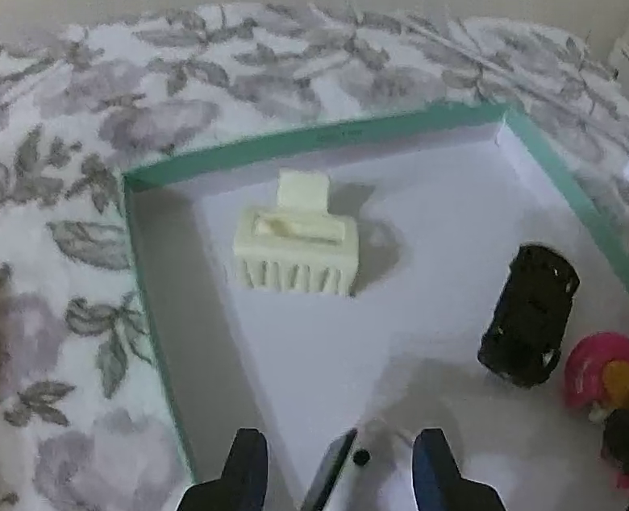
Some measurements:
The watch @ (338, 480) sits 151 mm from the camera.
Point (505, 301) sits 208 mm from the camera.
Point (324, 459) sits 179 mm from the camera.
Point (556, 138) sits 333 mm from the camera.
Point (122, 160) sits 273 mm from the camera.
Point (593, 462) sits 192 mm from the camera.
